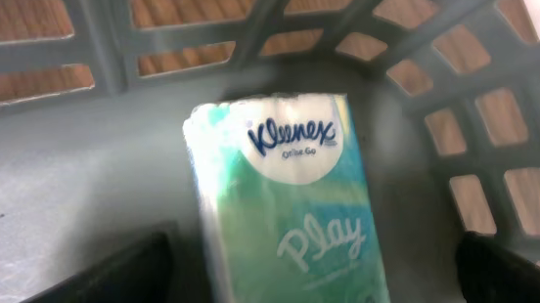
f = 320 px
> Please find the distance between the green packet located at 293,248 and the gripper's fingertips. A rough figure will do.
1cm.
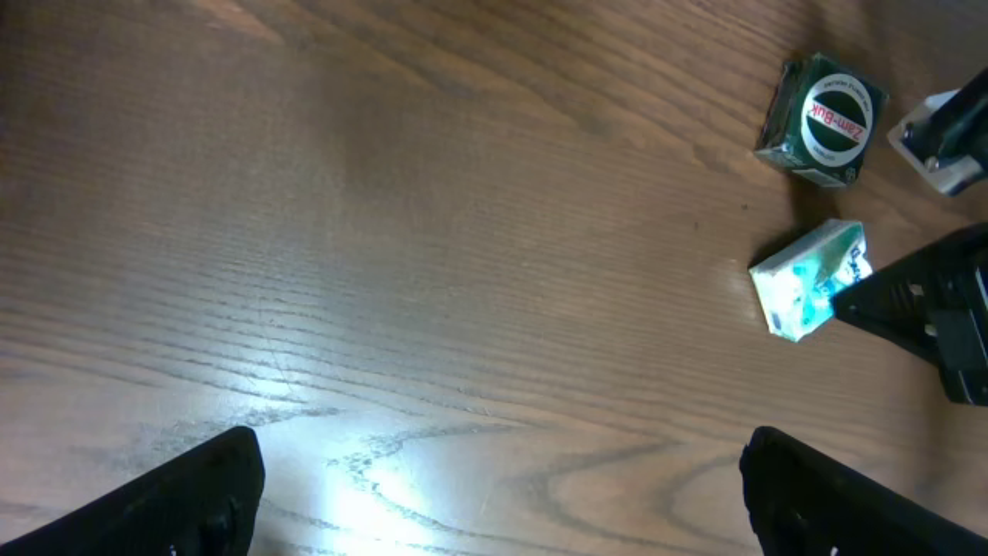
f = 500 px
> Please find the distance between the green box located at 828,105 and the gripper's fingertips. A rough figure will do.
33cm.
